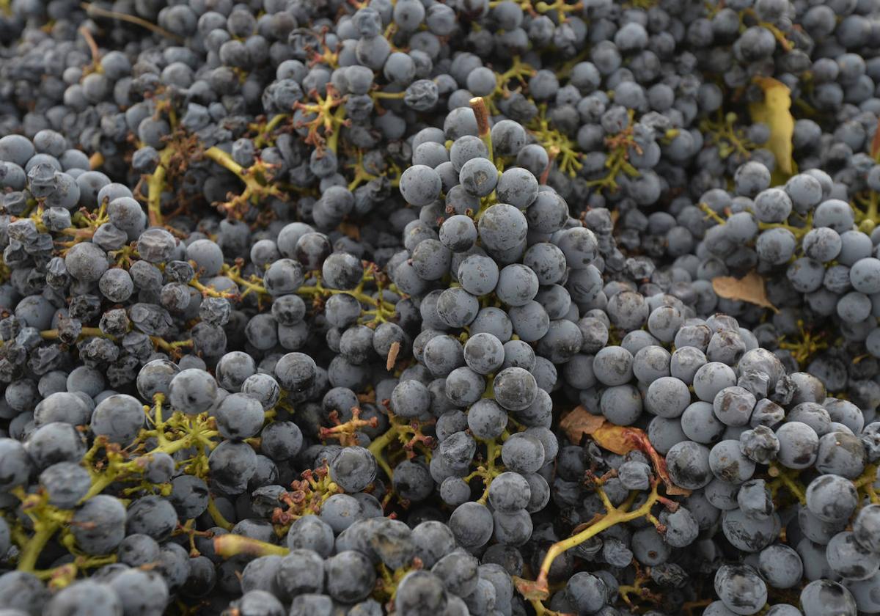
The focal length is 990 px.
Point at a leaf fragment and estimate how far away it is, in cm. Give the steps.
Location: (617, 441)
Opposite edges: (568, 413), (690, 491)
Size in pixels = √((690 - 568)² + (491 - 413)²) = 145 px
True size ≈ 4.2 cm
Depth = focal length × true size / size in pixels = 990 × 4.2 / 145 = 28.7 cm
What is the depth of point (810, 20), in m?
0.37
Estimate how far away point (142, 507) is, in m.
0.25
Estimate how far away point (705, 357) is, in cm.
28.4
